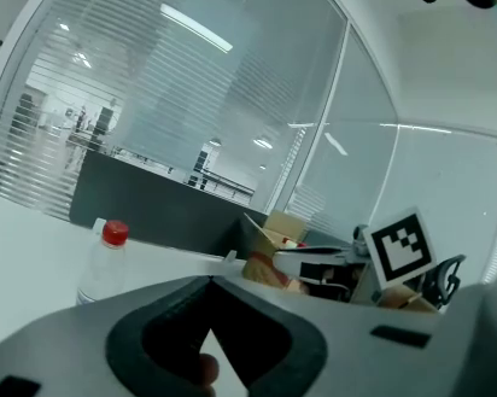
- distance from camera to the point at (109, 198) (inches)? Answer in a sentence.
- The point at (109, 198) sits 17.6 in from the camera.
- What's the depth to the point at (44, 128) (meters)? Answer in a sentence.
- The depth of the point at (44, 128) is 0.309 m.
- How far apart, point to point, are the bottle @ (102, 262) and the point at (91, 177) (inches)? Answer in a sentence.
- Taking depth into account, the bottle @ (102, 262) and the point at (91, 177) are 15.3 in apart.
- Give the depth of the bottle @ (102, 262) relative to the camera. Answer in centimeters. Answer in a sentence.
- The bottle @ (102, 262) has a depth from the camera of 16.9 cm.
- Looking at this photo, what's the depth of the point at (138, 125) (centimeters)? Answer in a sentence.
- In this image, the depth of the point at (138, 125) is roughly 49.3 cm.
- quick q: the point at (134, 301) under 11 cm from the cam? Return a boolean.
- true
